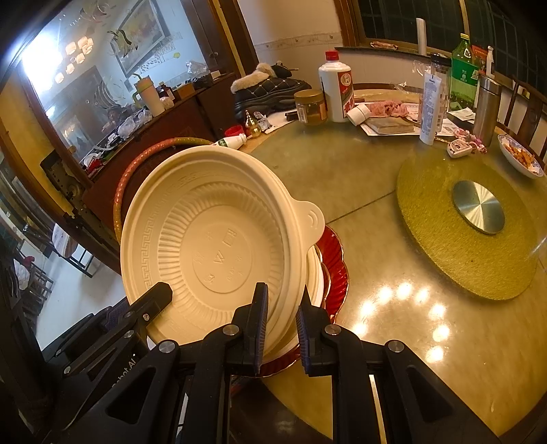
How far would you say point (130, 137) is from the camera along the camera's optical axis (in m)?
0.82

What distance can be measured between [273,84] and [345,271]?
61.6 centimetres

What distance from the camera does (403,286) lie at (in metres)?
0.23

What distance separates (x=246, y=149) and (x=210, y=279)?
17.52 inches

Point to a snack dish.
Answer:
(521, 160)

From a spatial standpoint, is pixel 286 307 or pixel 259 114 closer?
pixel 286 307

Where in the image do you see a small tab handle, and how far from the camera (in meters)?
(313, 218), 0.110 meters

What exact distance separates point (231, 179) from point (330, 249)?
0.397 feet

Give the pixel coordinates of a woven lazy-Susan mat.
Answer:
[479,218]

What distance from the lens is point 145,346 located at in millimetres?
86

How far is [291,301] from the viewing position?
9.7 cm

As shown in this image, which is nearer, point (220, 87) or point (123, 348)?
point (123, 348)

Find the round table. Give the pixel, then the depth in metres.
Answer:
(376, 178), 0.346 metres

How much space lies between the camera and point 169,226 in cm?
16.2

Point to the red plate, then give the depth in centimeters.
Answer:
(337, 273), 19.0 centimeters

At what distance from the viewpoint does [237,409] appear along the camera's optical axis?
0.19 m

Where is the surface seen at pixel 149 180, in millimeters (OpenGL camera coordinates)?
(-97, 41, -132)

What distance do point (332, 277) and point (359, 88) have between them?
857mm

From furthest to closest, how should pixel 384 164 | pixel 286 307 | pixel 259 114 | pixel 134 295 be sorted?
pixel 259 114
pixel 384 164
pixel 134 295
pixel 286 307

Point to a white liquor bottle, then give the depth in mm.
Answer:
[337, 89], 380 mm

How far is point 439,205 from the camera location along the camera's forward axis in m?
0.26

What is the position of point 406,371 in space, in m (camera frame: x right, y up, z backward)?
(0.044, -0.047, -0.051)

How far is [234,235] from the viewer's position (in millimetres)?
158
